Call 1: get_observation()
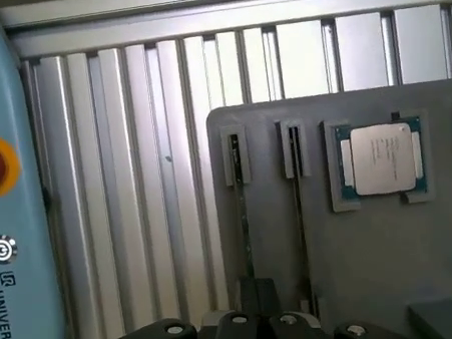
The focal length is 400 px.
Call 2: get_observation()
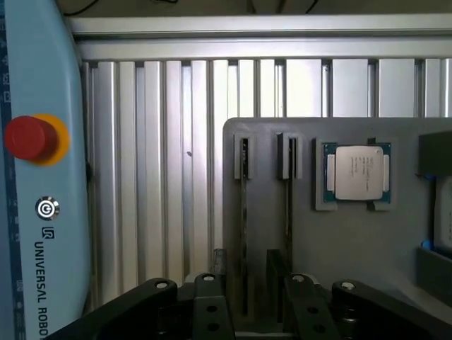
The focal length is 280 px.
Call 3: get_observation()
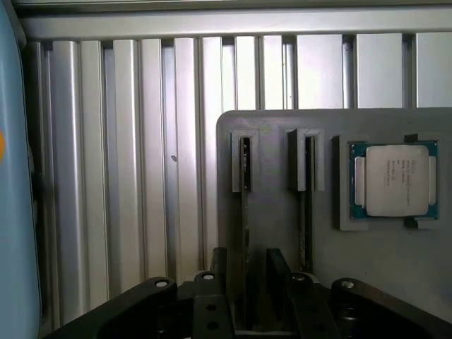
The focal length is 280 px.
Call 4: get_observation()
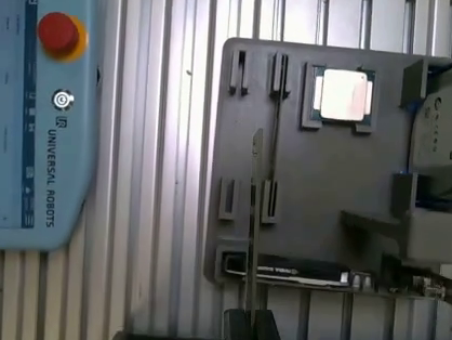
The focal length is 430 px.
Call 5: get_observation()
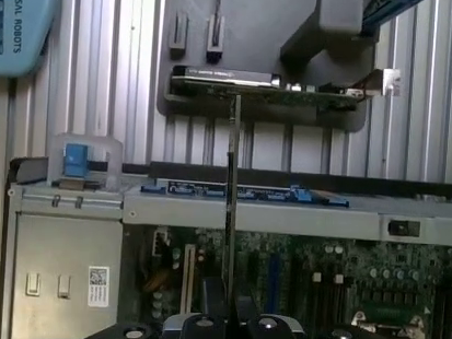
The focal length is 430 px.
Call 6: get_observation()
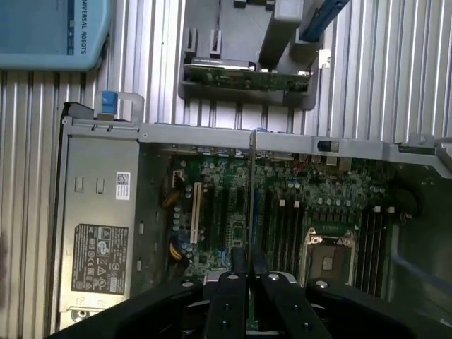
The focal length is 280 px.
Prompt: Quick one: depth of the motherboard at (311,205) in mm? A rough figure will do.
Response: about 403 millimeters

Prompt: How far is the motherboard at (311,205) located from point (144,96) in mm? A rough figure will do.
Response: about 297 millimeters

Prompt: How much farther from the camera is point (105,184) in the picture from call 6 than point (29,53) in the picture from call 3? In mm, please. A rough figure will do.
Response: 75 millimeters

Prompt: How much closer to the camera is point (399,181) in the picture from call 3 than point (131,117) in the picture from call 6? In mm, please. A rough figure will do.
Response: 117 millimeters

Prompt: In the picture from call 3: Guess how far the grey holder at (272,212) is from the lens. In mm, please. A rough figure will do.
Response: about 177 millimeters

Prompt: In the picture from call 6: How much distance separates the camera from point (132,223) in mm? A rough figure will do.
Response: about 259 millimeters

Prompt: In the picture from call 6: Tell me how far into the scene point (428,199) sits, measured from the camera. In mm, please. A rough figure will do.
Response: about 343 millimeters

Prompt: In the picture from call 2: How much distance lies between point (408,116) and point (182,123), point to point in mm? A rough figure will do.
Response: about 193 millimeters

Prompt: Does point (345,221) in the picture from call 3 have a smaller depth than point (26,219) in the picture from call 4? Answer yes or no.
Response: yes

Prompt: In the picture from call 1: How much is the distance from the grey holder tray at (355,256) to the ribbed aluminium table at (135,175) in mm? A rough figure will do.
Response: about 155 millimeters

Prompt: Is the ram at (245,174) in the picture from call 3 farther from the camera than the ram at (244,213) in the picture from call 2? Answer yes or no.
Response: no

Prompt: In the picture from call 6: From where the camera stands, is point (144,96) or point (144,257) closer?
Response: point (144,257)

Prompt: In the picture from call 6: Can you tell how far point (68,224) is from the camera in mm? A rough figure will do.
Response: about 256 millimeters

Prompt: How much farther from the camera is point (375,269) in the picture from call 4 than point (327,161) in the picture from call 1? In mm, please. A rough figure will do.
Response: 131 millimeters

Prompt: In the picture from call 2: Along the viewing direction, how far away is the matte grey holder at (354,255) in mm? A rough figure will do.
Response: about 230 millimeters

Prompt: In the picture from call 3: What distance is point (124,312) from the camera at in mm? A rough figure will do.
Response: about 82 millimeters

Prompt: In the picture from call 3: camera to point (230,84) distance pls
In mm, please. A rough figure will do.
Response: about 184 millimeters

